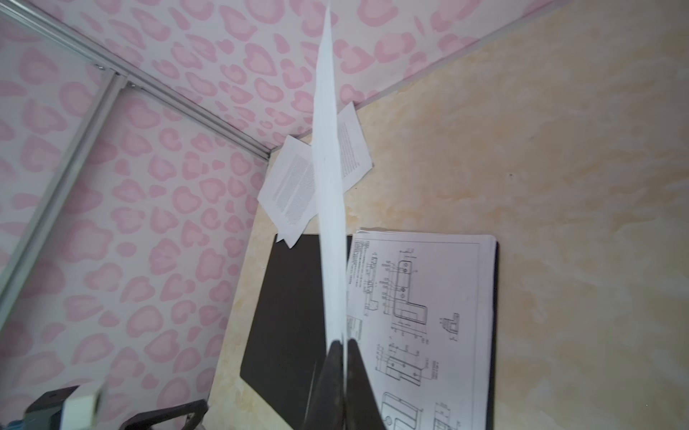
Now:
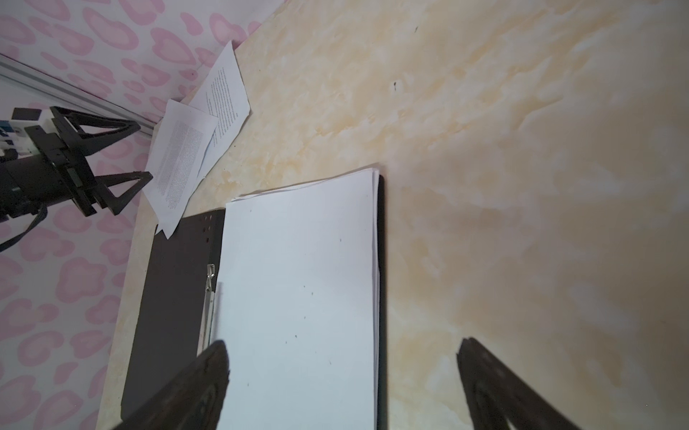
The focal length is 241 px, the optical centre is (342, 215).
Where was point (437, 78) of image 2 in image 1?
[548, 179]
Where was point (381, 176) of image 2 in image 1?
[497, 242]
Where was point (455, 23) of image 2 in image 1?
[567, 142]
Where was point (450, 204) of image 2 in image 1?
[556, 274]
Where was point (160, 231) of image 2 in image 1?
[282, 240]
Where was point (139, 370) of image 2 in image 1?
[259, 344]
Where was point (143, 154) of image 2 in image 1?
[258, 173]
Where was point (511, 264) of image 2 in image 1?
[604, 326]
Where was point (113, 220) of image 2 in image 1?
[233, 222]
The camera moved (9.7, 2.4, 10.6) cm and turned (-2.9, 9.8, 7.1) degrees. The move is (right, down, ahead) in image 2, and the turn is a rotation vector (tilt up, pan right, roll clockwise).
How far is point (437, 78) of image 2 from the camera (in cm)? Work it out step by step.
In image 1: (548, 179)
Lens distortion: small, but non-square pixels can throw off triangulation
Depth ≈ 18.7 cm
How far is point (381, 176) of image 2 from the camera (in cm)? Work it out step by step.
In image 1: (497, 242)
Lens distortion: small
With the camera's turn undone = (497, 242) rotated by (2.9, -9.8, -7.1) degrees = (445, 213)
Disparity in x = 445 - 381 = 64 px
Pixels from centre = 445 - 342 = 103 px
Depth = (focal length × move right - pixels from centre × move ahead) / disparity = (241 × 9.7 - 103 × 10.6) / 64 = (2337.7 - 1091.8) / 64 = 1245.9 / 64 = 19.5 cm
